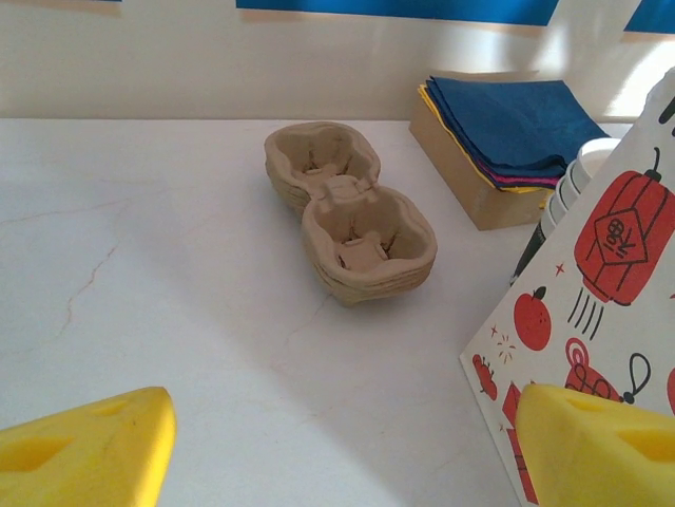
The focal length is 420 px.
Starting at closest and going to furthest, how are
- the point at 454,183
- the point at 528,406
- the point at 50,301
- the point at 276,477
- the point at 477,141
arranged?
the point at 528,406 < the point at 276,477 < the point at 50,301 < the point at 477,141 < the point at 454,183

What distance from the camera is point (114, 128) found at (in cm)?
51.4

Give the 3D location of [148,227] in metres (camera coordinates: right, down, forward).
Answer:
(-0.190, -0.025, 0.413)

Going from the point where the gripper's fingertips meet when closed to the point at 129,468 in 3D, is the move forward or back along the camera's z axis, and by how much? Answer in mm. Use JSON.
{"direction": "back", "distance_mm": 17}

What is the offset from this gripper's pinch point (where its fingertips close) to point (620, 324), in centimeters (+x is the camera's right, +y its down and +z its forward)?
(13.1, -0.1, 10.0)

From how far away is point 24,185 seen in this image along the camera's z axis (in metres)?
0.433

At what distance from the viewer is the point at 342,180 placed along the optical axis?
38.6 cm

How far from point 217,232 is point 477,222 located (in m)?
0.282

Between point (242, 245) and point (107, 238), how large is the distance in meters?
0.129

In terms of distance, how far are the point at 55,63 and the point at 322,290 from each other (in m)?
0.427

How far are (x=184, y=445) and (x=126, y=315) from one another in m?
0.124

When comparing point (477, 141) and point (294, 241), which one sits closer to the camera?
point (294, 241)

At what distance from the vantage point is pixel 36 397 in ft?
0.972

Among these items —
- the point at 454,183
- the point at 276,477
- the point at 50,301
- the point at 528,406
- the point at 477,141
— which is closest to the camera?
the point at 528,406

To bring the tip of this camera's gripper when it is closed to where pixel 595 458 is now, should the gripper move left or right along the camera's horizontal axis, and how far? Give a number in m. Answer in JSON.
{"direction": "right", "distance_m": 0.040}

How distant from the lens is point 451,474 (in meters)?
0.295

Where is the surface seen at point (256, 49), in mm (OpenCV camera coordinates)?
(-102, -256, 519)

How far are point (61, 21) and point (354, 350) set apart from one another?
481 mm

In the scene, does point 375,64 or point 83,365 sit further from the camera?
point 375,64

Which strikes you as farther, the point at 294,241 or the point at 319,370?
the point at 294,241

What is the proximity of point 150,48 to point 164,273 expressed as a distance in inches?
11.69

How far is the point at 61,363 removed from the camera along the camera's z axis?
0.314 meters

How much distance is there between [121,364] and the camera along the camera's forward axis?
1.047 ft

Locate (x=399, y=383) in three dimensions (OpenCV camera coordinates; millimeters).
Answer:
(49, 106, 336)

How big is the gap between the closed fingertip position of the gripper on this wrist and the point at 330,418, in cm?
23.5

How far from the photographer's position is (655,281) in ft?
0.573

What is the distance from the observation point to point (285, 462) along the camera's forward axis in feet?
0.944
